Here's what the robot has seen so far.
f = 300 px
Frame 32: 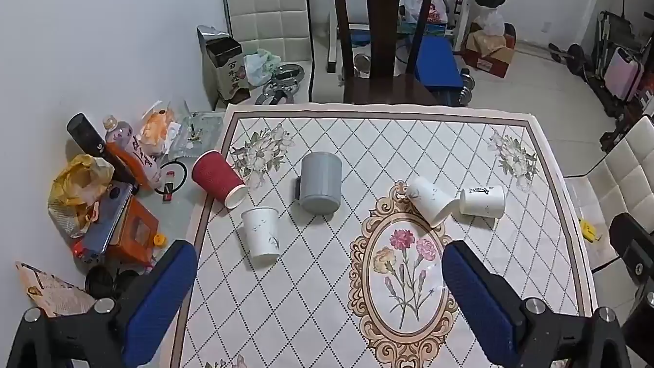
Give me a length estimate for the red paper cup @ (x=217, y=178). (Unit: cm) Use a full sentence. The real-world length of the red paper cup @ (x=217, y=178) comes to approximately 13.3 centimetres.
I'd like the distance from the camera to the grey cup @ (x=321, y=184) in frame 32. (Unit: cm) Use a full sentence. The depth at the grey cup @ (x=321, y=184) in frame 32 is 55.8 centimetres.
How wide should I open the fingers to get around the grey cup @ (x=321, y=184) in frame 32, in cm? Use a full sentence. The width across the grey cup @ (x=321, y=184) in frame 32 works out to 8.0 centimetres.
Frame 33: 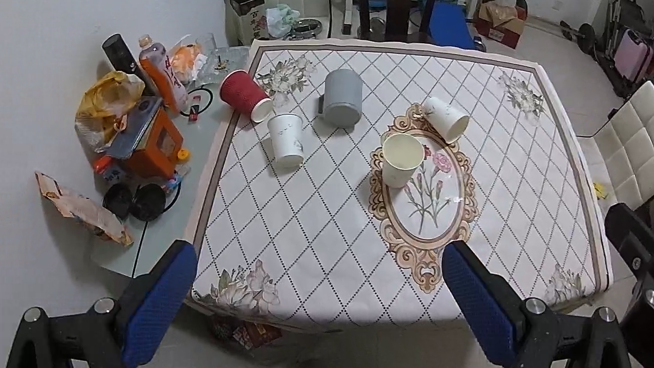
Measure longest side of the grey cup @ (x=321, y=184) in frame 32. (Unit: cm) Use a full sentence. The true length of the grey cup @ (x=321, y=184) in frame 32, not its pixel size, is 12.4 centimetres.
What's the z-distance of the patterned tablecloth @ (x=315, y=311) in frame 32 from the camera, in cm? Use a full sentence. Measured from the camera, the patterned tablecloth @ (x=315, y=311) in frame 32 is 47.7 centimetres away.
